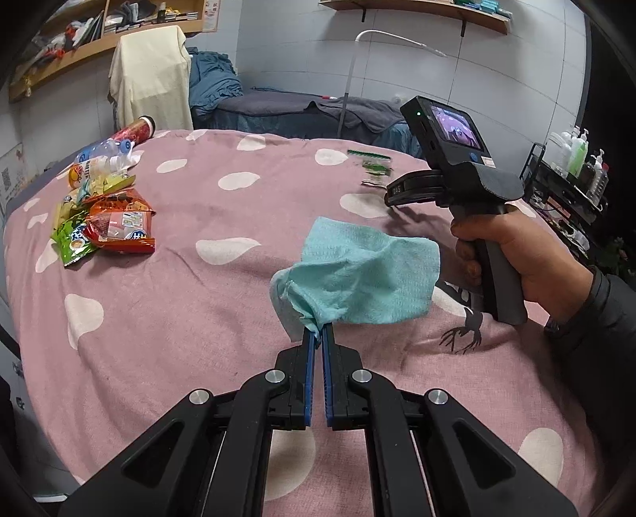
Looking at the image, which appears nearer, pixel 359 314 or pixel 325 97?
pixel 359 314

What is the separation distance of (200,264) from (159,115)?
1.323 m

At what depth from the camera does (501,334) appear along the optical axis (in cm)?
14.9

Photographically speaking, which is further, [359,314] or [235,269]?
[235,269]

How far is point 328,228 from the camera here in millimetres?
147

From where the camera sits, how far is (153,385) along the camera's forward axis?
125mm

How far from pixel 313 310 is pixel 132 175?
0.472 meters

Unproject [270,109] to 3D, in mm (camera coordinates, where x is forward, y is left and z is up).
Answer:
(1026, 245, 791)

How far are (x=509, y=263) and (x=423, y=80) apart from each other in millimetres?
1464

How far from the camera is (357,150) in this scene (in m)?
0.458

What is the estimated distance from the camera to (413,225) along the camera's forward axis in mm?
282

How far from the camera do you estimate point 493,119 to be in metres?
0.873

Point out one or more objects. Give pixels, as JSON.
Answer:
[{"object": "dark sleeve", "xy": [596, 310]}]

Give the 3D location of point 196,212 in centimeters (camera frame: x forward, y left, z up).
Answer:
(28.9, 16.1, 7.3)

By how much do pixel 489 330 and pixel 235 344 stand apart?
0.615 ft

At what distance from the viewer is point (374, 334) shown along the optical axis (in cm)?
15.8

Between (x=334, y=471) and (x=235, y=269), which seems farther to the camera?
(x=235, y=269)

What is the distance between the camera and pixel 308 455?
0.101 m
